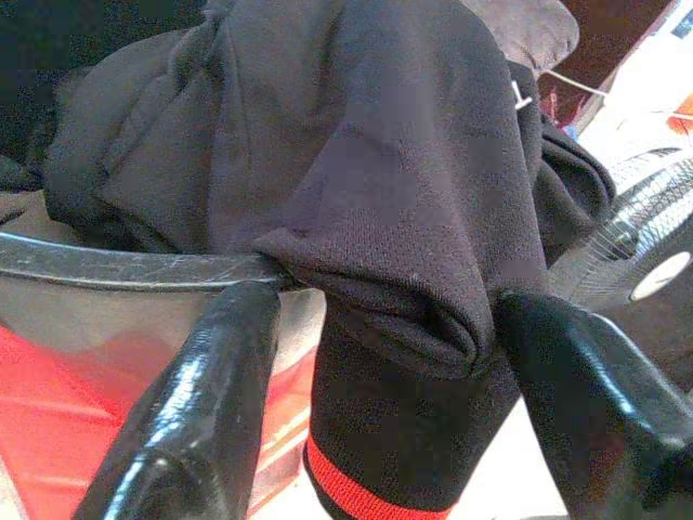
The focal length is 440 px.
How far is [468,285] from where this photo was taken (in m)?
0.090

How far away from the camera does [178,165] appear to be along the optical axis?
0.181m

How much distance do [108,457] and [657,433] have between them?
0.071 metres

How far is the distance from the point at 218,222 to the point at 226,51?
0.229 feet

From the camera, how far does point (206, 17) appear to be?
0.661ft

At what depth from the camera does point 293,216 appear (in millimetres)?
111

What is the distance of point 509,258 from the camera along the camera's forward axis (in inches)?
4.27

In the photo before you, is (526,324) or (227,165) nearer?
(526,324)

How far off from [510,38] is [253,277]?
33.29 inches

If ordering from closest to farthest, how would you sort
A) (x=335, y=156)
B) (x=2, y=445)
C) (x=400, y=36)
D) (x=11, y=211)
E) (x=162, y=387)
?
(x=162, y=387) < (x=335, y=156) < (x=400, y=36) < (x=11, y=211) < (x=2, y=445)

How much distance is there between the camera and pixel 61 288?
0.101m

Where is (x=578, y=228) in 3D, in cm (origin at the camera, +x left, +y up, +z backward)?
(-9.2, 1.3, -17.3)

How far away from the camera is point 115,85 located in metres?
0.199

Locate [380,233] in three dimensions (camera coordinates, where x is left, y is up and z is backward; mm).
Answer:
(-7, 6, -93)

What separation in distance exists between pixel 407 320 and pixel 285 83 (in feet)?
0.382

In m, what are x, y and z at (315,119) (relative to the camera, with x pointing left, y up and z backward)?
(0.012, 0.053, -0.164)

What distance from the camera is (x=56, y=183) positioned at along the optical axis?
193 millimetres

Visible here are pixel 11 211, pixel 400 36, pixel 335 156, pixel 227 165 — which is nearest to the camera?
pixel 335 156

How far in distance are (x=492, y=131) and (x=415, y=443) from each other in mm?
91

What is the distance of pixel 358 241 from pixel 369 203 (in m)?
0.014

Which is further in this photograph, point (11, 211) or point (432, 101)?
point (11, 211)

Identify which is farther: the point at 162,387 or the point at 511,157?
the point at 511,157

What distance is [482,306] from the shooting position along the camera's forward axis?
0.298 feet
